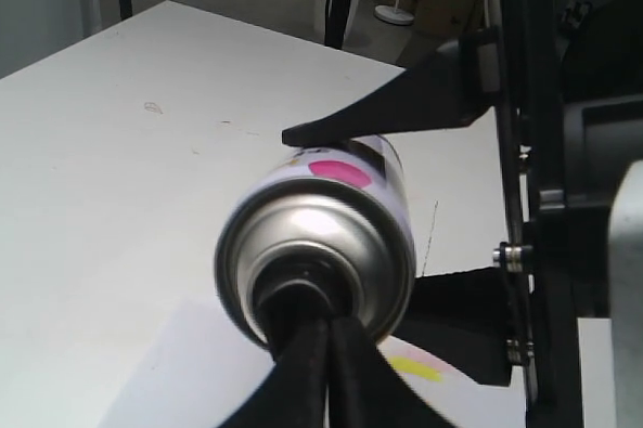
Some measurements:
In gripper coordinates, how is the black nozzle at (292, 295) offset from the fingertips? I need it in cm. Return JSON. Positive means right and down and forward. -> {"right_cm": -1.0, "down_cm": -1.1, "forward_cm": 1.9}
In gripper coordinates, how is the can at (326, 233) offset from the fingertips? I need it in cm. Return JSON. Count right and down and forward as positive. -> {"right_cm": -0.1, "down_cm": -2.0, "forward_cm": 3.8}
